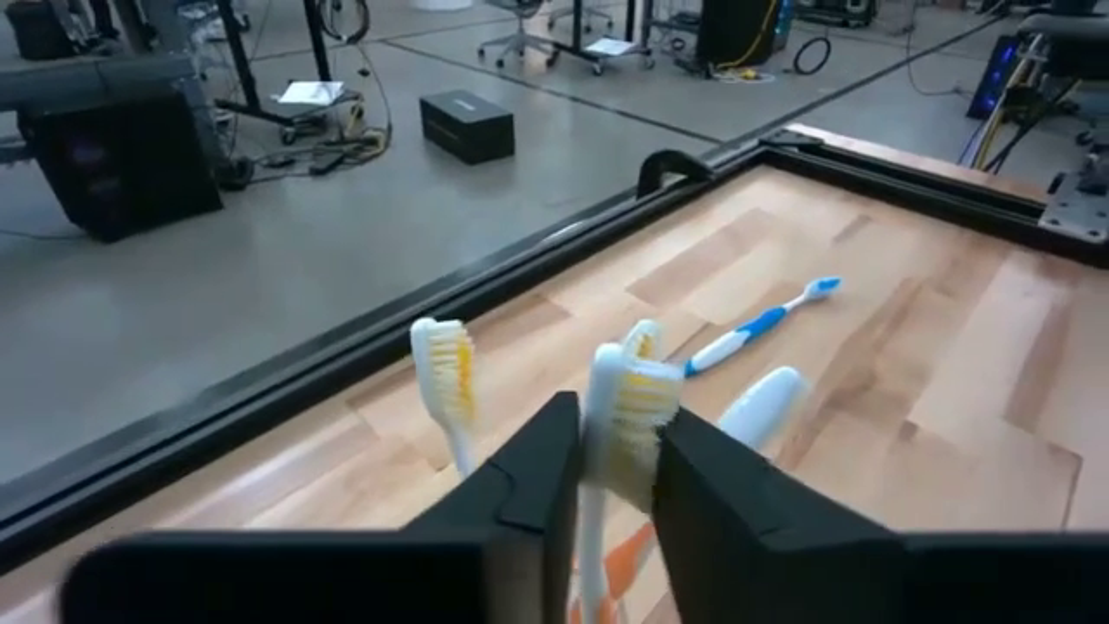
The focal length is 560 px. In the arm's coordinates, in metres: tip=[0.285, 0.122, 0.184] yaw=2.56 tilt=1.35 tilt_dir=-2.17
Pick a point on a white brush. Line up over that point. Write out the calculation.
White brush: at (605, 408)
Spot straight below the gripper: (611, 414)
Error right in the picture ~ -0.003 m
Error up in the picture ~ -0.007 m
Picture right, in the arm's axes = (cos(yaw), sin(yaw)) = (cos(2.56), sin(2.56)) = (-0.836, 0.549)
Picture up, in the arm's axes = (-sin(yaw), cos(yaw)) = (-0.549, -0.836)
Move = error right * picture right + error up * picture up = -0.003 * (-0.836, 0.549) + (-0.007) * (-0.549, -0.836) = (0.006, 0.004) m
Target = tip + move = (0.285, 0.122) + (0.006, 0.004) = (0.291, 0.126) m
Length of the move = sqrt(0.006**2 + 0.004**2) = 0.007 m
Already lined up (within 0.02 m)? 0.007 < 0.02, so yes
